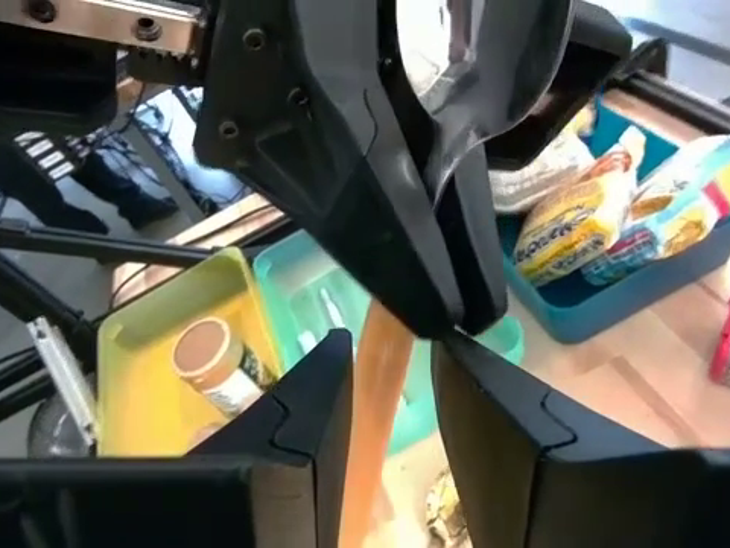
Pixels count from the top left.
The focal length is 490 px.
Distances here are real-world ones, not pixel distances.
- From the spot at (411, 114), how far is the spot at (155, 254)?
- 49.3 centimetres.
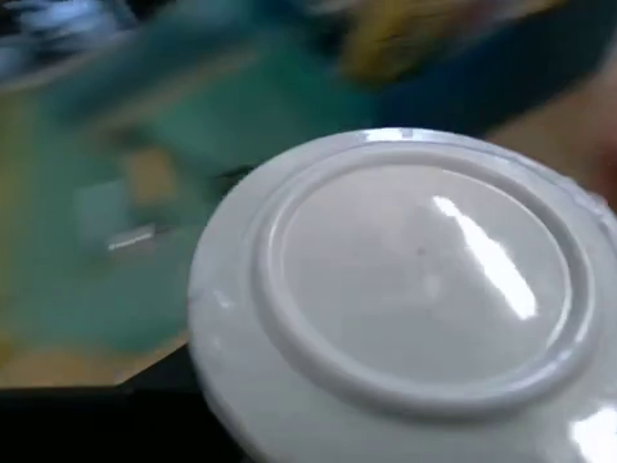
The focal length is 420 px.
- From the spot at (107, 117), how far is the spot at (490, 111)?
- 34.1 centimetres.
